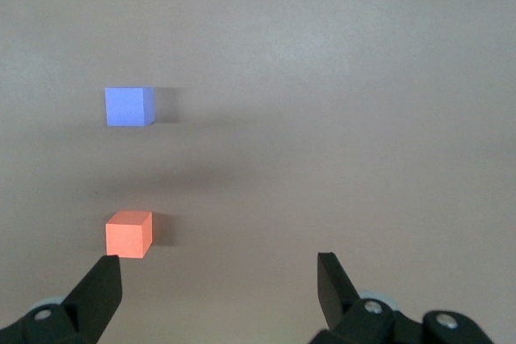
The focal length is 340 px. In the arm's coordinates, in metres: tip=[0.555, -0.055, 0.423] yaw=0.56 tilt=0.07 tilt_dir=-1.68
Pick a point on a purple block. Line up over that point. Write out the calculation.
Purple block: at (129, 105)
Where the gripper would land: (243, 131)
Error right in the image ≈ -0.174 m
Error up in the image ≈ 0.050 m
Image right, in the arm's axes = (cos(yaw), sin(yaw)) = (cos(0.56), sin(0.56)) = (0.847, 0.531)
Image up, in the arm's axes = (-sin(yaw), cos(yaw)) = (-0.531, 0.847)
Move = error right · image right + error up · image up = -0.174 · (0.847, 0.531) + 0.050 · (-0.531, 0.847) = (-0.174, -0.050) m
Target = tip + move = (0.555, -0.055) + (-0.174, -0.050) = (0.381, -0.105) m
Length of the move = √((-0.174)² + (-0.050)²) = 0.181 m
Lined up before the move (within 0.02 m)? 0.181 ≥ 0.02, so no
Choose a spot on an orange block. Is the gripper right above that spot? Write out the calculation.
Orange block: at (129, 234)
Where the gripper would land: (243, 131)
Error right in the image ≈ -0.191 m
Error up in the image ≈ -0.166 m
Image right, in the arm's axes = (cos(yaw), sin(yaw)) = (cos(0.56), sin(0.56)) = (0.847, 0.531)
Image up, in the arm's axes = (-sin(yaw), cos(yaw)) = (-0.531, 0.847)
Move = error right · image right + error up · image up = -0.191 · (0.847, 0.531) + (-0.166) · (-0.531, 0.847) = (-0.074, -0.242) m
Target = tip + move = (0.555, -0.055) + (-0.074, -0.242) = (0.481, -0.297) m
Length of the move = √((-0.074)² + (-0.242)²) = 0.253 m
Lined up (within 0.02 m)? 0.253 ≥ 0.02, so no
